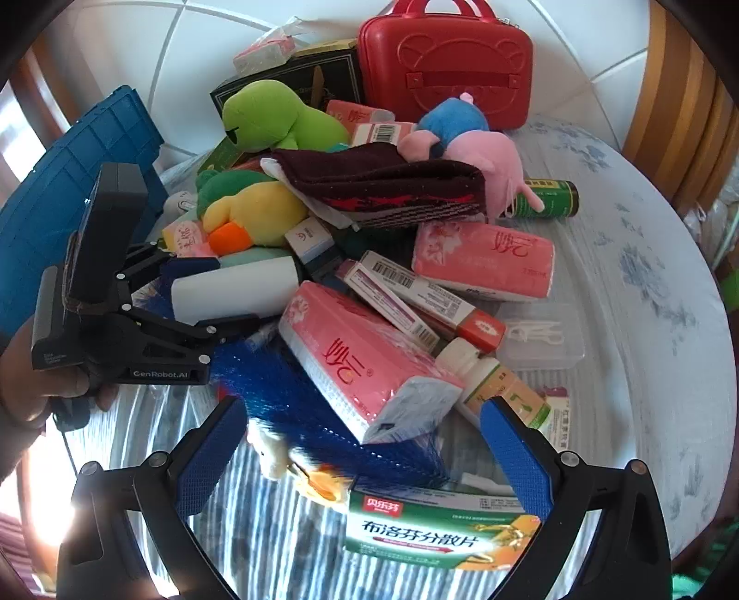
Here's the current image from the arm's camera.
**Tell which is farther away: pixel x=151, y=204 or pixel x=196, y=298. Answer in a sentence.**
Pixel x=151, y=204 is more distant.

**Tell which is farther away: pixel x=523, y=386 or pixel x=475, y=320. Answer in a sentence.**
Pixel x=475, y=320 is more distant.

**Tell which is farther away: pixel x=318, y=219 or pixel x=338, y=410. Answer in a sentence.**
Pixel x=318, y=219 is more distant.

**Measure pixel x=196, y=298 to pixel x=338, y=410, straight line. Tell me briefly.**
Just about 13.2 cm.

